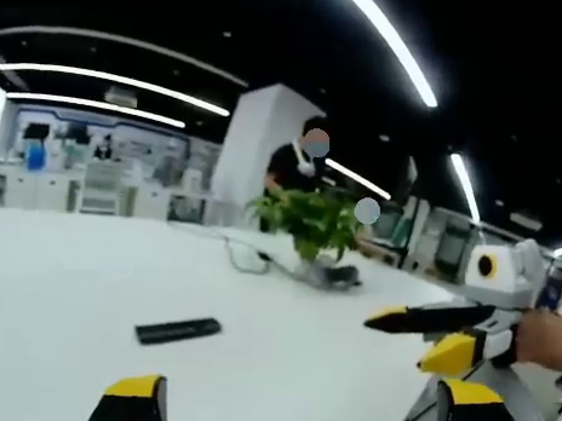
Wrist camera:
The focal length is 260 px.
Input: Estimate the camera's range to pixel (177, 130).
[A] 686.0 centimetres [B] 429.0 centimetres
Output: B
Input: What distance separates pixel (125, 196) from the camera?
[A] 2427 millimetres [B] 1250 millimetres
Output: A
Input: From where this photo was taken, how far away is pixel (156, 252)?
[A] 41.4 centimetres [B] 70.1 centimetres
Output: B
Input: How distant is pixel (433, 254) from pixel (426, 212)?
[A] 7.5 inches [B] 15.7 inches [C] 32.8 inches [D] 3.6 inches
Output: C
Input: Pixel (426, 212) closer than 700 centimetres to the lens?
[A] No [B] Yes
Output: B
